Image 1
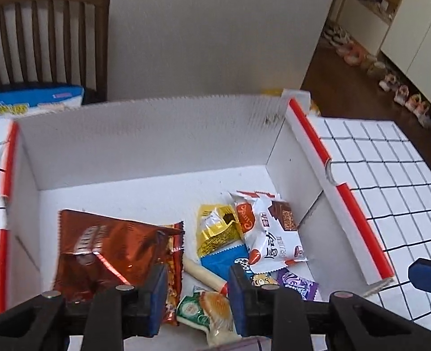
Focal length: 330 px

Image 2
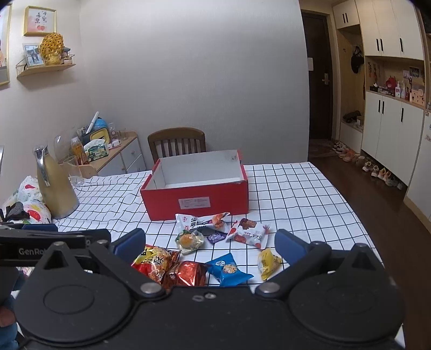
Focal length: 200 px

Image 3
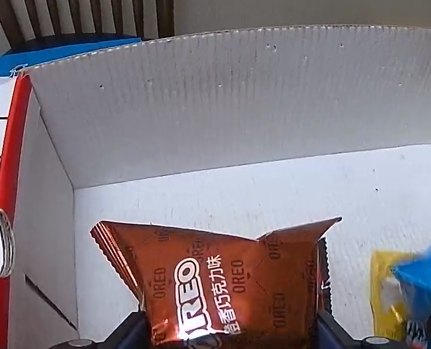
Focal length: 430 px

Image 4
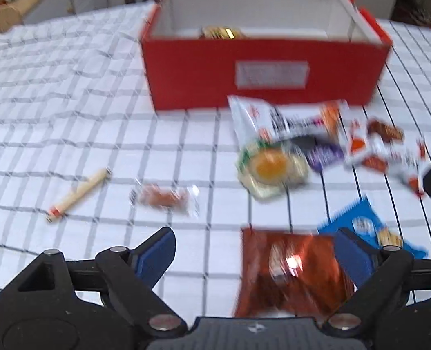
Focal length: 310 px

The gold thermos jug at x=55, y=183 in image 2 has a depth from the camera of 57.5 centimetres.
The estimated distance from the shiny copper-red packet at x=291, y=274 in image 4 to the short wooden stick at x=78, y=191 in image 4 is 22.6 centimetres.
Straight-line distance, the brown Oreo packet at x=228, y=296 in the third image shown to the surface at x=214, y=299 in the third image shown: 0.4 centimetres.
